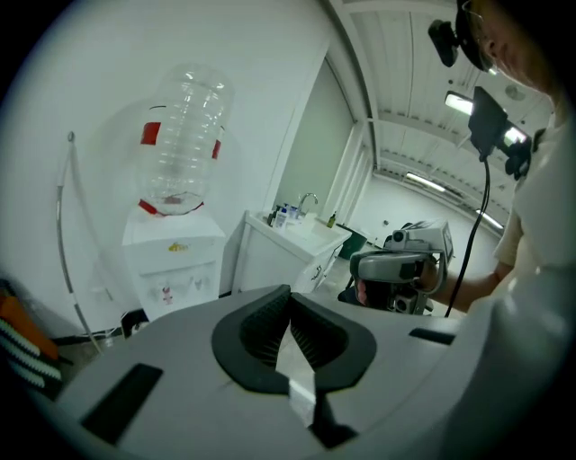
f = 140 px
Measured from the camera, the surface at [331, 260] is 1.29 m away.
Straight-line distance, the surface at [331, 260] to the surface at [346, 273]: 1.27 m.
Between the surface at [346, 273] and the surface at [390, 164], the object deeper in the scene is the surface at [390, 164].
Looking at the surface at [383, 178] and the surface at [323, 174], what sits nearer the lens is the surface at [323, 174].
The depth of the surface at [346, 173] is 2.22 m.
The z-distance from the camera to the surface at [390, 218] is 4.44 m.
